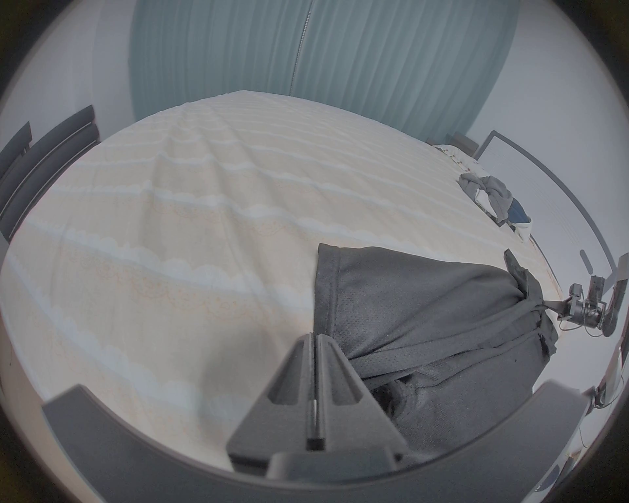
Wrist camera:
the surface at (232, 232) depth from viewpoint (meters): 0.135
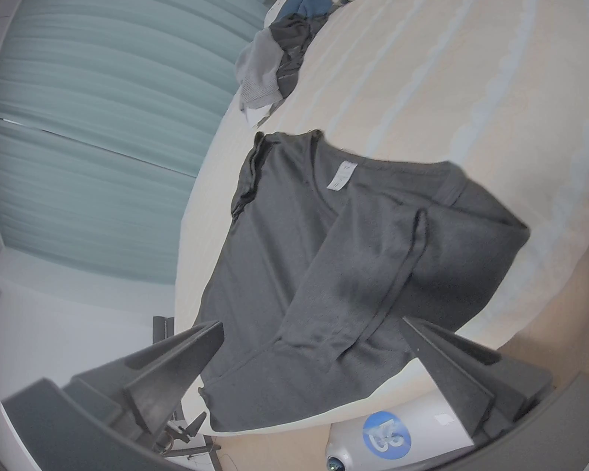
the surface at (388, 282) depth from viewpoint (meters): 0.119
